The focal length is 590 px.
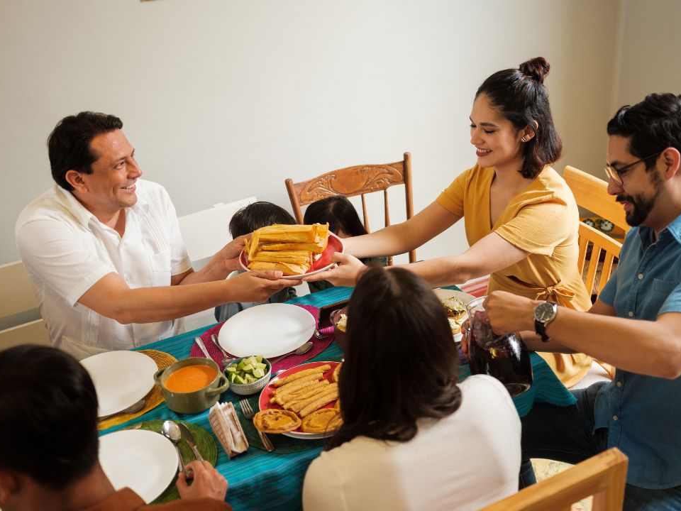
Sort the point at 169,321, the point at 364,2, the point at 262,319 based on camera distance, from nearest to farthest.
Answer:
the point at 262,319, the point at 169,321, the point at 364,2

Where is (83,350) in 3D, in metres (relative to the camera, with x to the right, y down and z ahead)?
(-0.91, 0.34, 2.14)

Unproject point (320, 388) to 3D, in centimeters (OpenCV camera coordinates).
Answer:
(-5, 34, 150)

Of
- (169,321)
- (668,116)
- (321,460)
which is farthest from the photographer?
(169,321)

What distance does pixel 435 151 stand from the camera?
11.4 ft

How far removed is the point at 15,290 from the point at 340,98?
181 centimetres

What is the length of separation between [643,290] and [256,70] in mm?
2116

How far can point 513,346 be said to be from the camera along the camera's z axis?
1.45 m

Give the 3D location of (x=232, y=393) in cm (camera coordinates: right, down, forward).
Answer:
(-29, 37, 159)

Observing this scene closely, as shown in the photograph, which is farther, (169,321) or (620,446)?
(169,321)

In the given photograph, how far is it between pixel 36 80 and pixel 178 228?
0.95 metres

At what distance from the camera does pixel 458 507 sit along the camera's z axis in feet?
3.71

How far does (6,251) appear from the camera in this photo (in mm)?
2801

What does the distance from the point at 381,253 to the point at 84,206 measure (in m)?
1.10

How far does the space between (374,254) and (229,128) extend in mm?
1136

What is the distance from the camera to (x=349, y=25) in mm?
3040

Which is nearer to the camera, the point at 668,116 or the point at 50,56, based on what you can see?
the point at 668,116

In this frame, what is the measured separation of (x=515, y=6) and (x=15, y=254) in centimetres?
289

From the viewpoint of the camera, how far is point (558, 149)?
6.67 ft

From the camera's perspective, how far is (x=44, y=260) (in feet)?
6.45

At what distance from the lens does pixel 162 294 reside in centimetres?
194

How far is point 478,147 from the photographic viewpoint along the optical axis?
6.69 ft

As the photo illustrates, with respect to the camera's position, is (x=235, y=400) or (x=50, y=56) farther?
(x=50, y=56)
